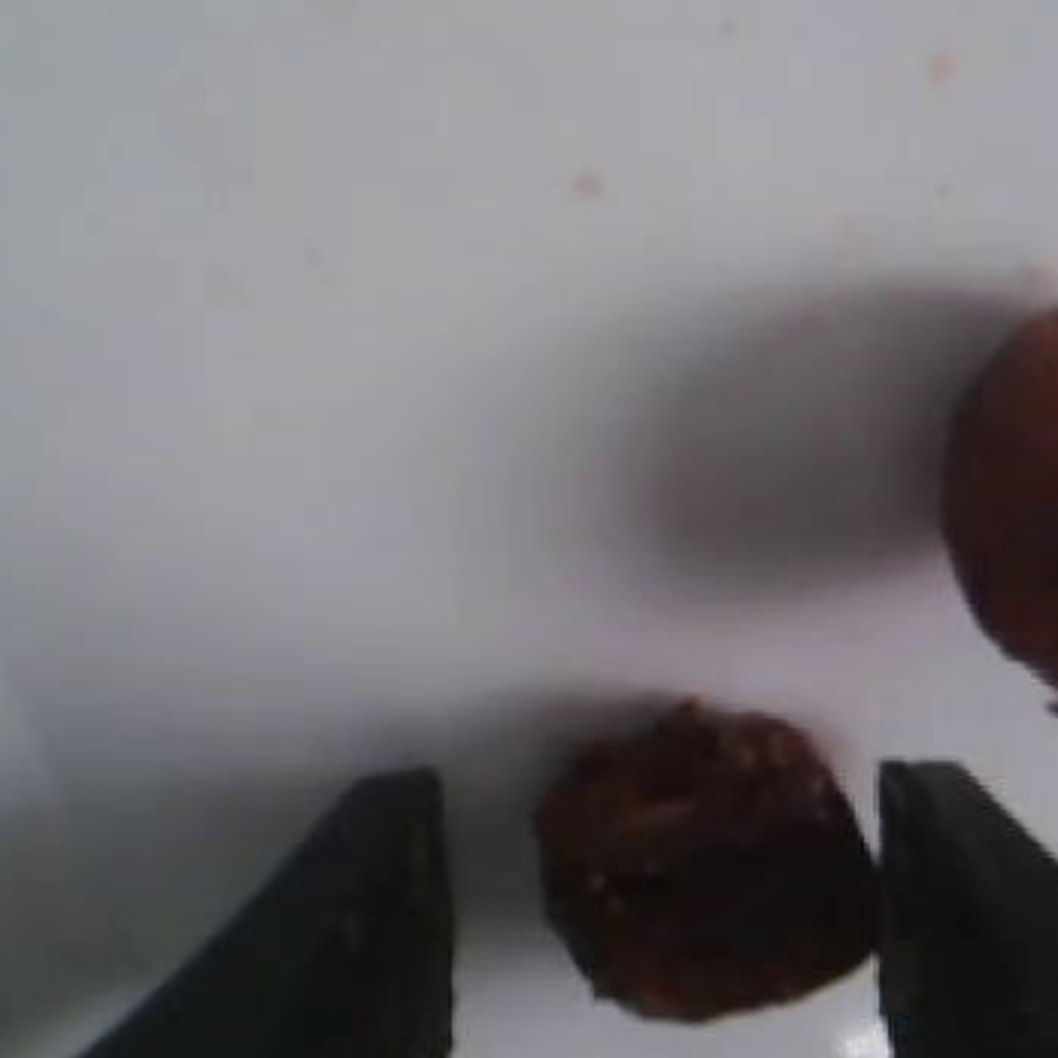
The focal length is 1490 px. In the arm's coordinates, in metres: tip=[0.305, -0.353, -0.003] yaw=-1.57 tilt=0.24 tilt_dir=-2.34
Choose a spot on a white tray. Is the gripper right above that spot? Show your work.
White tray: at (295, 295)
Going straight down, the gripper lands at: (658, 881)
Error right in the picture ≈ -0.024 m
Error up in the picture ≈ 0.048 m
Picture right, in the arm's axes = (cos(yaw), sin(yaw)) = (cos(-1.57), sin(-1.57)) = (0.001, -1.000)
Picture up, in the arm's axes = (-sin(yaw), cos(yaw)) = (1.000, 0.001)
Move = error right · picture right + error up · picture up = -0.024 · (0.001, -1.000) + 0.048 · (1.000, 0.001) = (0.048, 0.024) m
Target = tip + move = (0.305, -0.353) + (0.048, 0.024) = (0.353, -0.329) m
Distance to move = √(0.048² + 0.024²) = 0.054 m
Lined up (within 0.02 m)? 0.054 ≥ 0.02, so no
